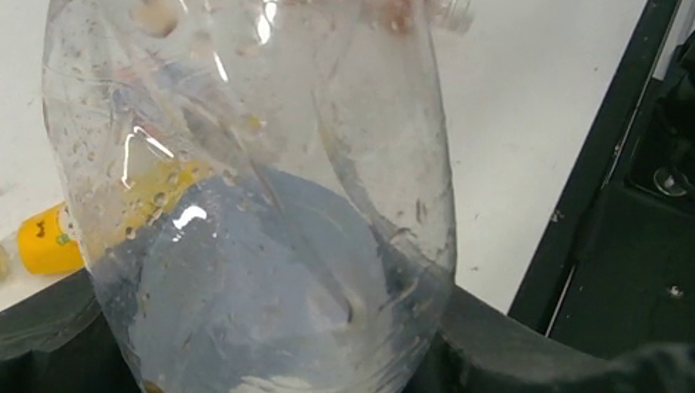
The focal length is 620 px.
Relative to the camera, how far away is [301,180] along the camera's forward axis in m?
0.076

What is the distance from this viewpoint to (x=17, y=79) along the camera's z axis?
0.609 meters

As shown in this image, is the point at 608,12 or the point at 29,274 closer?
the point at 29,274

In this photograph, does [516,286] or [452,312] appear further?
[516,286]

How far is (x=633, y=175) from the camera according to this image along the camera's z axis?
0.585 metres

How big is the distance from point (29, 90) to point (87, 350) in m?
0.612

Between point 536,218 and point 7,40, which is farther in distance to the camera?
point 7,40

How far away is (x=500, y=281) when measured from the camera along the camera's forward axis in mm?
533

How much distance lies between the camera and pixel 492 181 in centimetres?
58.1

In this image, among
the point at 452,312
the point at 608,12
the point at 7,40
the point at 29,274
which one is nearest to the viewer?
the point at 452,312

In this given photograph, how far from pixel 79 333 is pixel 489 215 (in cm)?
51.0

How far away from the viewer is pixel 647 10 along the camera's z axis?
0.706 meters

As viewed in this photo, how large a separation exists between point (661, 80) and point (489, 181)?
0.732 ft

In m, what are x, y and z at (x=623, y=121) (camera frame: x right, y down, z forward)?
(0.269, -0.074, 0.625)

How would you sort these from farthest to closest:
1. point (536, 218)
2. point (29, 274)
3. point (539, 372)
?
point (536, 218) > point (29, 274) > point (539, 372)

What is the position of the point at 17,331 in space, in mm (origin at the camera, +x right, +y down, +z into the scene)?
(-43, 18, 78)

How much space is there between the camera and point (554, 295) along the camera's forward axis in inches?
20.97

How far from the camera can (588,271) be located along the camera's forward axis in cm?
53.9

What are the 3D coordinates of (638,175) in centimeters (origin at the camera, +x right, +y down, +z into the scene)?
(26.4, -2.0, 58.5)

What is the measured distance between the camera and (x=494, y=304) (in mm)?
523

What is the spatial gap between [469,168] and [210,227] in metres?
0.526

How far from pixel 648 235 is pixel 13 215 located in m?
0.561

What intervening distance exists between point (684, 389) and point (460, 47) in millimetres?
656
